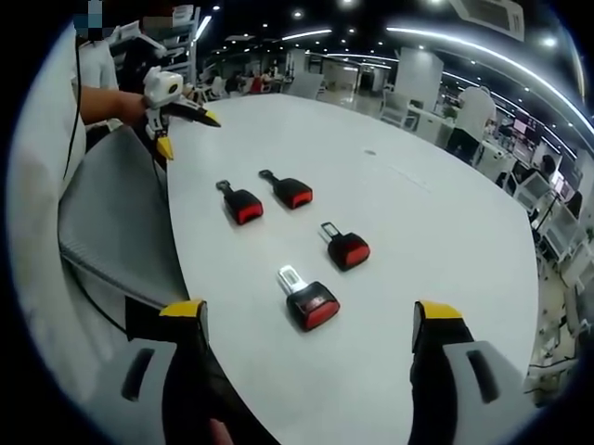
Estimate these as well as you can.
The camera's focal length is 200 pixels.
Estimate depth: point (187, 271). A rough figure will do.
25 centimeters

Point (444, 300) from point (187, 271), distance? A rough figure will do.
41 centimeters

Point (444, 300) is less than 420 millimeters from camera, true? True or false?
true

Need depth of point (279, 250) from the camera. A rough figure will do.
30 centimeters

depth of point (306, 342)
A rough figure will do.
20 centimeters

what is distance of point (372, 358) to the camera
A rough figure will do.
18 centimeters

